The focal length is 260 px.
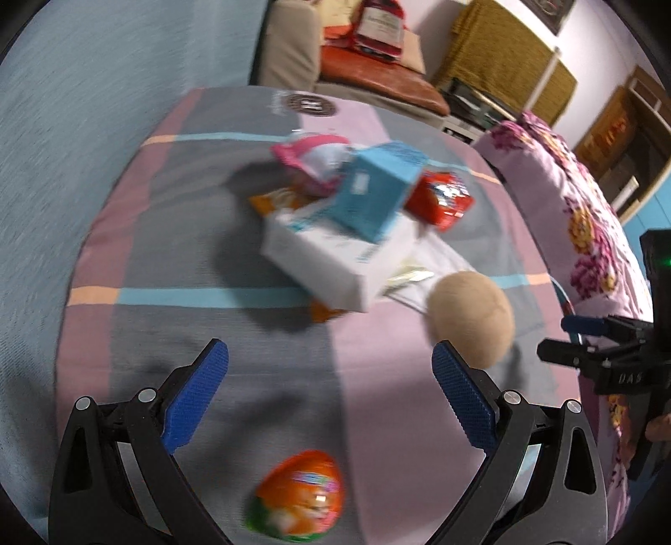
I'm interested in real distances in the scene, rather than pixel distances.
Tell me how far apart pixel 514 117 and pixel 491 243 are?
162.9 centimetres

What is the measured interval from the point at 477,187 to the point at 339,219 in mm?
313

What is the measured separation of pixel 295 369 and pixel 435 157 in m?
0.367

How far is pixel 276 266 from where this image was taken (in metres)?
0.189

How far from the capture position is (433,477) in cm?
13.4

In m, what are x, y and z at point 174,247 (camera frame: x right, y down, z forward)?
(-0.118, -0.019, 0.173)

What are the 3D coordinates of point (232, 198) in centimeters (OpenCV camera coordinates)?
(-8.4, -6.6, 21.0)

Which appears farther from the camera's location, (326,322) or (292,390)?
(326,322)

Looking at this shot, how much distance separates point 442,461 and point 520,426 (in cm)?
14.0

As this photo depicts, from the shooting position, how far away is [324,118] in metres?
0.327

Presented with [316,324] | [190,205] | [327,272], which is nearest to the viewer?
[327,272]

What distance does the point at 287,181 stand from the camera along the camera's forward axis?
236mm

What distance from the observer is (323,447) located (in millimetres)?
134

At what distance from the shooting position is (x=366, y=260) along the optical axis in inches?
5.84

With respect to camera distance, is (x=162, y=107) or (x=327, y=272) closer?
(x=327, y=272)

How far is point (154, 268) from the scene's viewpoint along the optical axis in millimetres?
161

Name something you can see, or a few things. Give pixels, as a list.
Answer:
- orange egg-shaped wrapper (300, 495)

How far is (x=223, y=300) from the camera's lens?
16.5 centimetres
